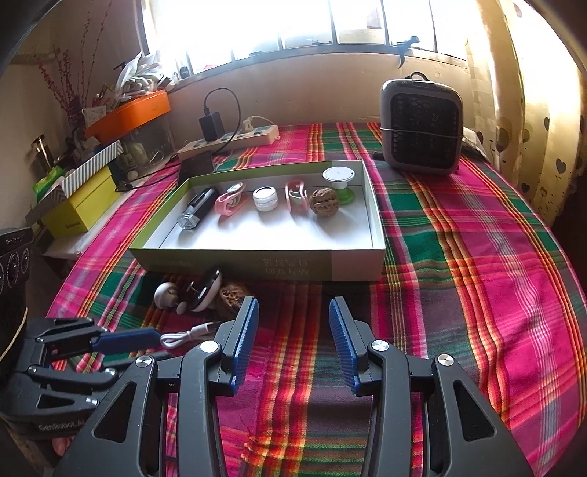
measured depth of the spot at pixel column 285, row 102 (meters)	0.518
additional distance the spot at pixel column 120, row 234 beyond the spot at pixel column 187, row 319 (meters)	0.128
depth of the spot at pixel column 407, row 400 (meters)	0.049
measured depth of the spot at pixel column 160, row 178 (meters)	0.432
deeper of the spot at pixel column 121, row 205 and the spot at pixel column 465, row 324	spot at pixel column 121, row 205
Euclidean distance the spot at pixel column 187, row 319 to the spot at pixel column 285, row 102 (meters)	0.572
